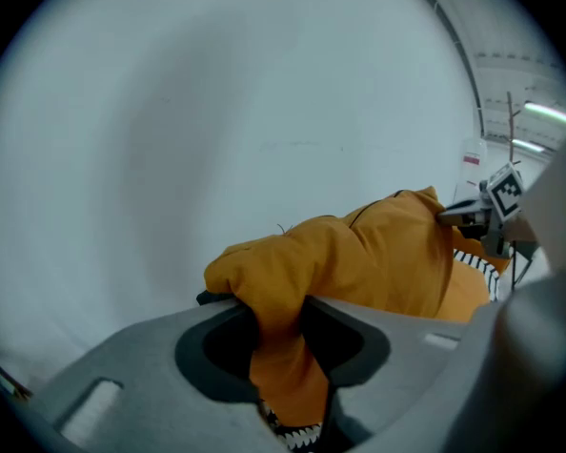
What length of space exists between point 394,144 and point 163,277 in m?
0.742

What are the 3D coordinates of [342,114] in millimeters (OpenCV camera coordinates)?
(138, -258, 272)

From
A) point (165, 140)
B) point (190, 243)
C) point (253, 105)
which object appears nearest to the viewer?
point (165, 140)

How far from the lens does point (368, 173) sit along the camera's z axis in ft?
1.180

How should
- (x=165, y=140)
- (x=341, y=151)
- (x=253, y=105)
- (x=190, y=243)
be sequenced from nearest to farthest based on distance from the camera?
(x=165, y=140) < (x=253, y=105) < (x=190, y=243) < (x=341, y=151)

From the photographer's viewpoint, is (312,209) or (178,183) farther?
(312,209)

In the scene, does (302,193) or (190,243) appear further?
(302,193)

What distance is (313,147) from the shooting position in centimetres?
27.9

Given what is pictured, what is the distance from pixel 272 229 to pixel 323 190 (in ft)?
0.494

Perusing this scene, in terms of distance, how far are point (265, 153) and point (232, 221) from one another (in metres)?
0.146

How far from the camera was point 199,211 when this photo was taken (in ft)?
0.800

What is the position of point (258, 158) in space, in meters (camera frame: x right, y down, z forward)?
(-0.045, -0.126, 0.251)

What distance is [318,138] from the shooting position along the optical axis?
0.906ft

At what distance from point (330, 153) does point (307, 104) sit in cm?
11.5

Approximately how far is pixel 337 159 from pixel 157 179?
0.372 meters

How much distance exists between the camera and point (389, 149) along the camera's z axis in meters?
0.359

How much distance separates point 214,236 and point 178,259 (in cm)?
9.6

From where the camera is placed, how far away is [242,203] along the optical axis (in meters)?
0.270

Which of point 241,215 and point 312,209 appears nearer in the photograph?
point 241,215

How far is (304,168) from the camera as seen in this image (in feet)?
0.950

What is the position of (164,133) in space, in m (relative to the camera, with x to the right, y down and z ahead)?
(-0.197, -0.157, 0.174)

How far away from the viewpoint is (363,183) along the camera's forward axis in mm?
366

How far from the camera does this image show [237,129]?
21.8cm
